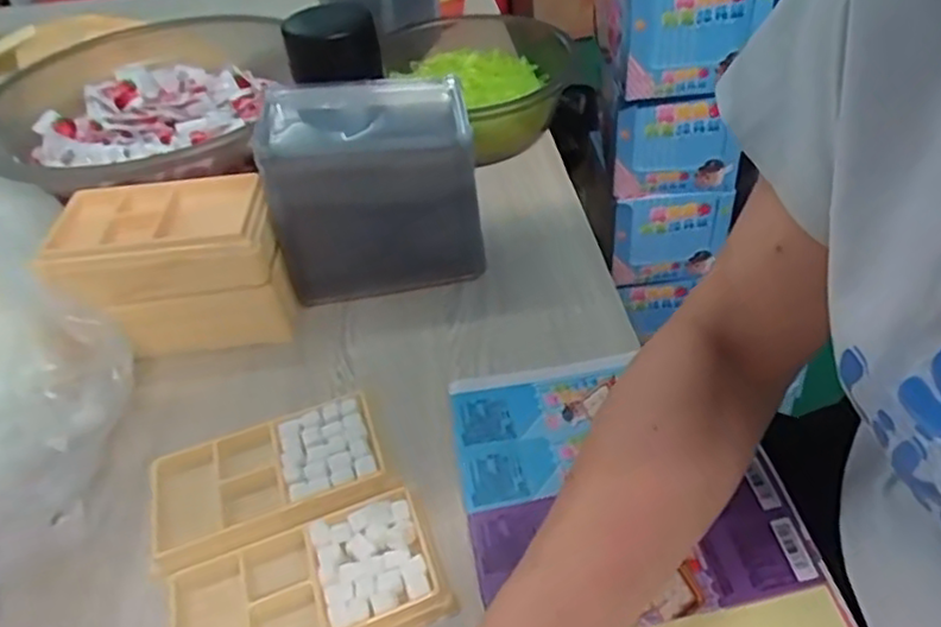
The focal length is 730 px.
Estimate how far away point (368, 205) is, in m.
0.50
